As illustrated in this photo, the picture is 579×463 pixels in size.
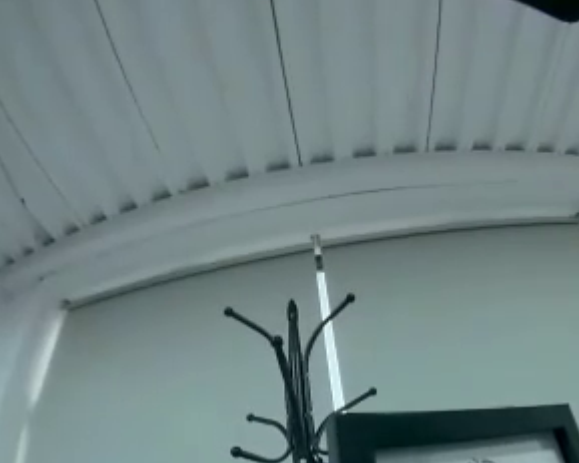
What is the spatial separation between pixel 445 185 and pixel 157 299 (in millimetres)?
1712

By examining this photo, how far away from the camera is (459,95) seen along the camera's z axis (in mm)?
1471

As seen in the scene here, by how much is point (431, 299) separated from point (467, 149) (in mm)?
994

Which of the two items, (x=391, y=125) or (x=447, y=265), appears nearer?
(x=447, y=265)

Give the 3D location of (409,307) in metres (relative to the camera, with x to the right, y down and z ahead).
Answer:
(0.531, 0.319, 1.239)

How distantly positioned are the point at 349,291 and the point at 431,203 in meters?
0.684

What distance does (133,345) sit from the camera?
1.465 m

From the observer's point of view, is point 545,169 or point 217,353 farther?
point 545,169

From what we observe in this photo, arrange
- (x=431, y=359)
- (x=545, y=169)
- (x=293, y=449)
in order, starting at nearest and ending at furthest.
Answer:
(x=293, y=449), (x=431, y=359), (x=545, y=169)

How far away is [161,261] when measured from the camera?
1773 mm

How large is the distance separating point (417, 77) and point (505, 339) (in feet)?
4.334

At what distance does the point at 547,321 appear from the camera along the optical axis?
1009mm

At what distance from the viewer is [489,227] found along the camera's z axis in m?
1.545

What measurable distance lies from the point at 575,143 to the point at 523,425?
233.2 cm

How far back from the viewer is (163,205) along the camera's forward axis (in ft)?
6.034

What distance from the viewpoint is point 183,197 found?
1842 mm

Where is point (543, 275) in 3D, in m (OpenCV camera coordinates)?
(1.275, 0.133, 1.210)

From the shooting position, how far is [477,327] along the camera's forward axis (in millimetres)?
1079

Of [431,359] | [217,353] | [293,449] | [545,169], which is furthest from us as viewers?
[545,169]

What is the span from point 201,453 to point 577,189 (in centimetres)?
246.5

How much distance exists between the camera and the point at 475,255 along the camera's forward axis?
1402mm

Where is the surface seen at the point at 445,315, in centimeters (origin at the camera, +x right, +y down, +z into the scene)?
(67.8, 33.7, 116.3)

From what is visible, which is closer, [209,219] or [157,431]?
[157,431]
